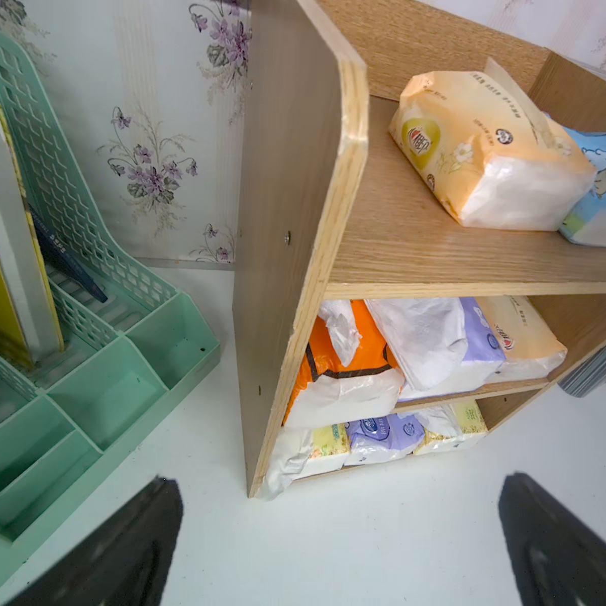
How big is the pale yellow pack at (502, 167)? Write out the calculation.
Real size ~ 15.2 cm
Edge pixels: (412, 78), (559, 223)
Size in pixels = sqrt((559 - 412)**2 + (223 - 78)**2) = 206 px
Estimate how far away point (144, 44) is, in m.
0.392
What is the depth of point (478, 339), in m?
0.295
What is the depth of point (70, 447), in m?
0.325
